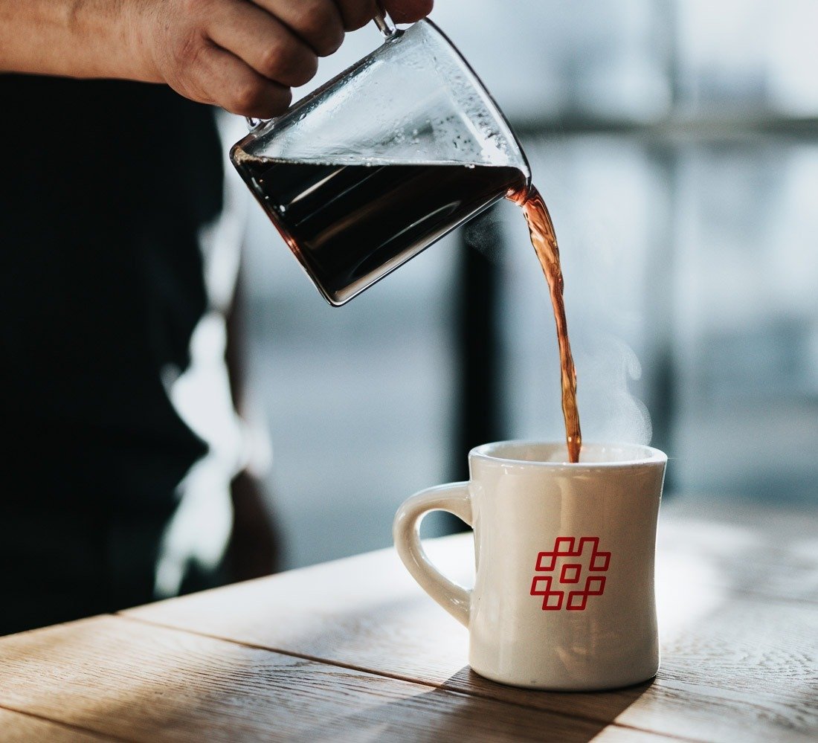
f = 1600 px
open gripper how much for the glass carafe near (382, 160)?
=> That'd be about 7.9 cm.
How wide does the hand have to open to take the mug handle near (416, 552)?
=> I'd put it at 3.3 cm.
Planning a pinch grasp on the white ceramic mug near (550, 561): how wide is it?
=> I'd say 9.3 cm.
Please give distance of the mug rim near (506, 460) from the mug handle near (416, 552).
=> It's about 6.6 cm.
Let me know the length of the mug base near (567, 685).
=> I make the mug base near (567, 685) about 7.3 cm.
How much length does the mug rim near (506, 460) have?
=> 8.3 cm or so.
